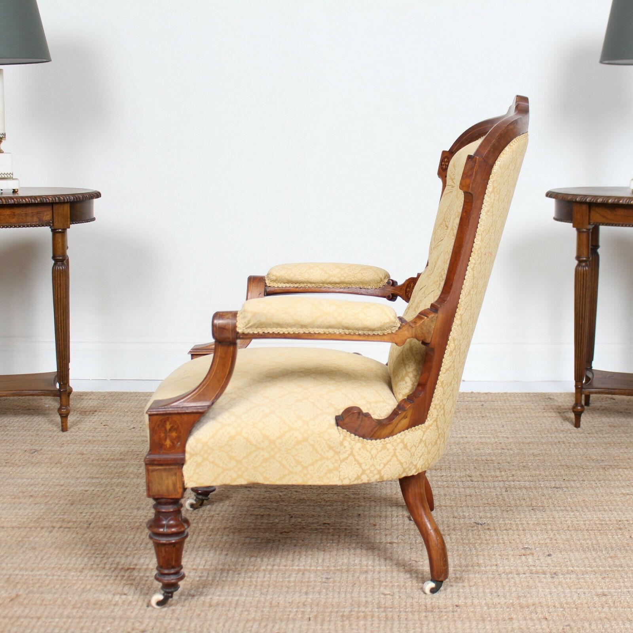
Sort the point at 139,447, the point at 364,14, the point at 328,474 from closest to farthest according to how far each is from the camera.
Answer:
1. the point at 328,474
2. the point at 139,447
3. the point at 364,14

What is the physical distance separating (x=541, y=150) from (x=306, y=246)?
110 cm

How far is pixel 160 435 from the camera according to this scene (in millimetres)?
1689

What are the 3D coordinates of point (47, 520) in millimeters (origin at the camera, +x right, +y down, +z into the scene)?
(-738, 560, 2236)

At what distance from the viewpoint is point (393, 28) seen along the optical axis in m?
3.47

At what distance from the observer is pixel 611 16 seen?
2938mm

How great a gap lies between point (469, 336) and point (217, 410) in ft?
1.92

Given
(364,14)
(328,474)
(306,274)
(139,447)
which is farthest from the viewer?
(364,14)

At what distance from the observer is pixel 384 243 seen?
360 cm

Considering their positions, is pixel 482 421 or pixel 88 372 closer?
pixel 482 421

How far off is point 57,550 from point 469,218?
1.31 m

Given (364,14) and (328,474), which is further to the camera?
(364,14)

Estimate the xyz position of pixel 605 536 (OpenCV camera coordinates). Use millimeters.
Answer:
(758, 578, 2143)

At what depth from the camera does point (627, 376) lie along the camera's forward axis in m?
3.19

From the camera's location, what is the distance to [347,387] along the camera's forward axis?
1812mm

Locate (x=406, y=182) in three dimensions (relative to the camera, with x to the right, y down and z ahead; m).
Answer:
(0.39, -0.58, 3.56)

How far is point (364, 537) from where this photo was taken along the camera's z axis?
213 centimetres

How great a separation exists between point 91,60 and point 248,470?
2.45 meters

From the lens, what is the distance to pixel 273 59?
11.5 ft

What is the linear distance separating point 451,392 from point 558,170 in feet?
6.80

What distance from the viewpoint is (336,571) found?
1956 millimetres

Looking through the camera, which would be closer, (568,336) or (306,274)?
(306,274)

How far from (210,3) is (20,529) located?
90.9 inches
